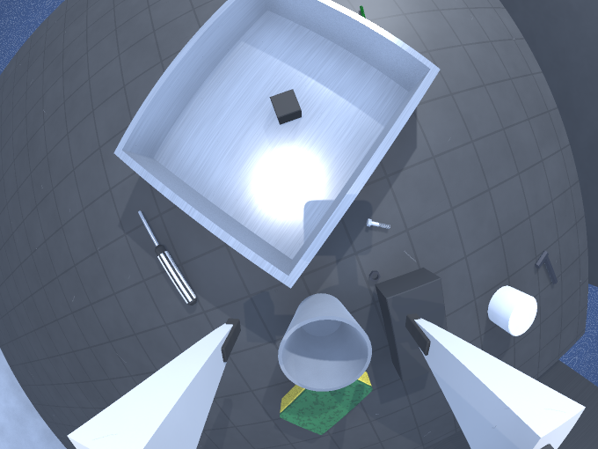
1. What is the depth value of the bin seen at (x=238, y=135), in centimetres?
24.3
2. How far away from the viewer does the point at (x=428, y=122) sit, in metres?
0.238
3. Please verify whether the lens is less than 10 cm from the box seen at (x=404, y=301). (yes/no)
No.
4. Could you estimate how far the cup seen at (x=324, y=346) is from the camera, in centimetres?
24.1
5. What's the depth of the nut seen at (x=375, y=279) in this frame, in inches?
9.9
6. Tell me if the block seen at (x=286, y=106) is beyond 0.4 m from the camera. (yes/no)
No.
